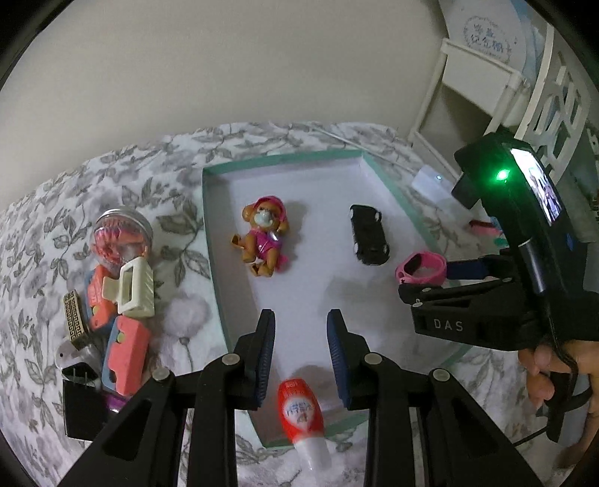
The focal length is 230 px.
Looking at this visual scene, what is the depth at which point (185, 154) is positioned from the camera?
1.029 feet

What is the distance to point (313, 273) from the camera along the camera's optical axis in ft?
0.738

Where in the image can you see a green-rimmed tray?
[214,258]

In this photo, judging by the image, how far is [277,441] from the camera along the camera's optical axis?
0.126 metres

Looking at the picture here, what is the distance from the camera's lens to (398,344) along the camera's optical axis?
0.634 ft

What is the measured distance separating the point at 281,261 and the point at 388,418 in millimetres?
172

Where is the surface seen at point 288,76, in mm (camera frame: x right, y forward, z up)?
(-19, 333, 339)

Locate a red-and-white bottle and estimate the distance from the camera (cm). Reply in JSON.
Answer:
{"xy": [302, 419], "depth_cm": 12.2}

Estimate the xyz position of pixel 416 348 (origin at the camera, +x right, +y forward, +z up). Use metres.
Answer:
(0.116, 0.192, -0.089)

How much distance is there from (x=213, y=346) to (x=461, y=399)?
0.183 m

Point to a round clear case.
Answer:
(121, 239)

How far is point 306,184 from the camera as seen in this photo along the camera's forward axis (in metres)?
0.292

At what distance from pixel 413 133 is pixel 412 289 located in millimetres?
497

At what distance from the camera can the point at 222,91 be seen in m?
0.327

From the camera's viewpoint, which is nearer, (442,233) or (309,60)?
(442,233)

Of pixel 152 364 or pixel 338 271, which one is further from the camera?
pixel 338 271

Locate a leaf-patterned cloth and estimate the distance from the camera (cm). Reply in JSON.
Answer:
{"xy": [130, 168], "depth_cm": 29.1}

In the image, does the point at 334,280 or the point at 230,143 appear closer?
the point at 334,280

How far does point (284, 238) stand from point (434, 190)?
25.3cm

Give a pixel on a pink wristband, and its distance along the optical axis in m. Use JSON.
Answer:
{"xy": [421, 270], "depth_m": 0.225}

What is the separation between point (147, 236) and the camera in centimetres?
18.9

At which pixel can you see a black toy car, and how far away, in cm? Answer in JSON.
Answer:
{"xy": [369, 234], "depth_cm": 22.7}

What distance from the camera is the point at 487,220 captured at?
1.106 ft
